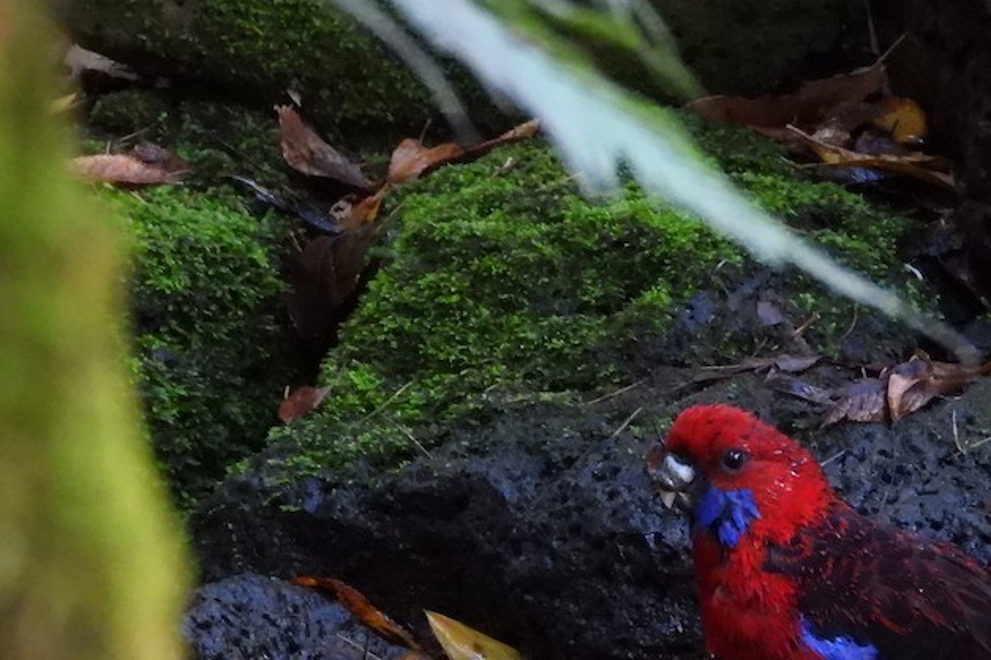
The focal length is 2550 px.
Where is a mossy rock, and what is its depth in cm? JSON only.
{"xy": [574, 297], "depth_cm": 114.1}
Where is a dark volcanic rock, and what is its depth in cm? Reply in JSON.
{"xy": [628, 577], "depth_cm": 101.0}
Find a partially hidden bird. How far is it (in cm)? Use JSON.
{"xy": [912, 633], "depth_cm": 93.7}
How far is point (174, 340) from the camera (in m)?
1.18
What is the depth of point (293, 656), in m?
1.01
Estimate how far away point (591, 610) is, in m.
1.01
